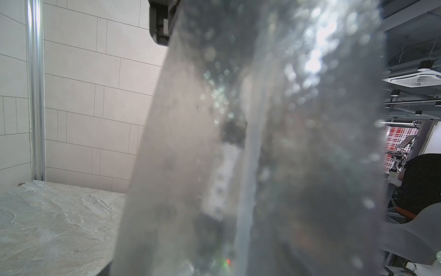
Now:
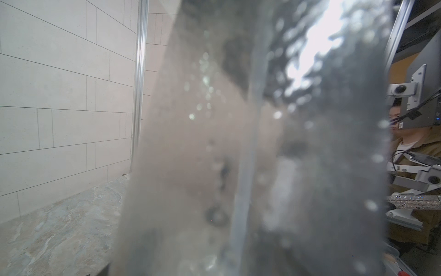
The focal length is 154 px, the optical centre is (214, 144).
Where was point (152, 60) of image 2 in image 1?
[56, 30]
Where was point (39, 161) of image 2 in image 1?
out of view
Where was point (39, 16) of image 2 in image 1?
out of view
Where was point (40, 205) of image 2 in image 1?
out of view
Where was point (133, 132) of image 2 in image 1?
[32, 128]
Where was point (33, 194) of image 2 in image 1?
out of view
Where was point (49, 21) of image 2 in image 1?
out of view
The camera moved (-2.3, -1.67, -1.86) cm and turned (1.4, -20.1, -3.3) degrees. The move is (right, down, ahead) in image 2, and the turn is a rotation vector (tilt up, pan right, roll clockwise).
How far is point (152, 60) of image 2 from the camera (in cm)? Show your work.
Same point in image 1: (56, 30)
Lens distortion: small, but non-square pixels can throw off triangulation
Estimated depth ≈ 77.3 cm
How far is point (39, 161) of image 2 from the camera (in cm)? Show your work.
Same point in image 1: out of view, so can't triangulate
Estimated depth ≈ 52.7 cm
